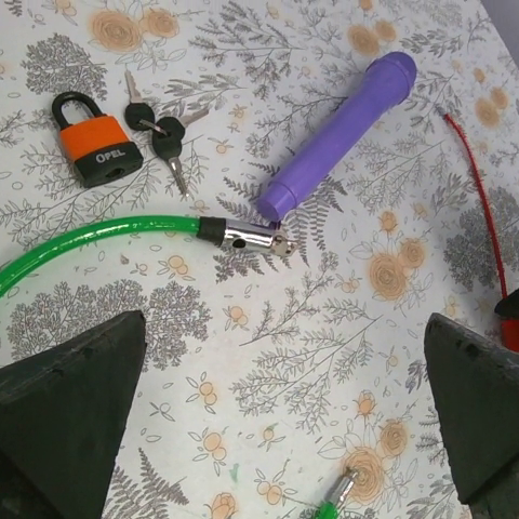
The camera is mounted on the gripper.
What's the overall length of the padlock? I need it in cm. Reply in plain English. It's about 7.5 centimeters long.
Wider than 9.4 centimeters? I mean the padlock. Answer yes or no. No.
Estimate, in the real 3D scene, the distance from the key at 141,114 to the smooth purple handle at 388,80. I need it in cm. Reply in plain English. Just about 23.4 centimeters.
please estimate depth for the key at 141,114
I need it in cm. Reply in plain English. The camera is 36.4 centimeters from the key at 141,114.
